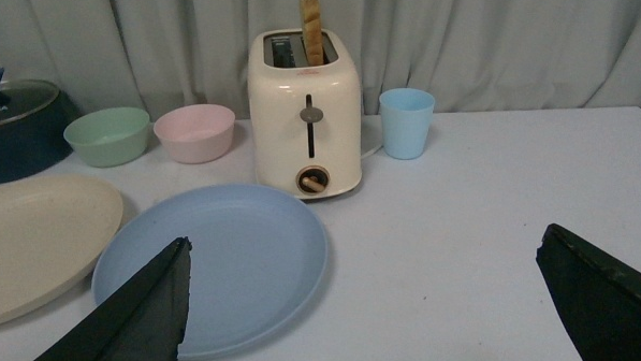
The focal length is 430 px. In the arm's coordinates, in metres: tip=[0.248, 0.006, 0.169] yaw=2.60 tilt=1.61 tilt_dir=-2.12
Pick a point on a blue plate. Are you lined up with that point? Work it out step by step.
Blue plate: pixel (214, 265)
Going straight down, the gripper lands: below the image
Gap right in the image ≈ -0.118 m
Gap up in the image ≈ 0.255 m
Image right, in the arm's axes = (cos(yaw), sin(yaw)) = (cos(2.60), sin(2.60)) = (-0.857, 0.516)
Image up, in the arm's axes = (-sin(yaw), cos(yaw)) = (-0.516, -0.857)
Move = gap right * image right + gap up * image up = -0.118 * (-0.857, 0.516) + 0.255 * (-0.516, -0.857) = (-0.030, -0.279) m
New position = tip + move = (0.248, 0.006) + (-0.030, -0.279) = (0.218, -0.273) m
Distance to move = sqrt((-0.030)^2 + (-0.279)^2) = 0.281 m
Lined up (within 0.02 m)? 0.281 >= 0.02, so no
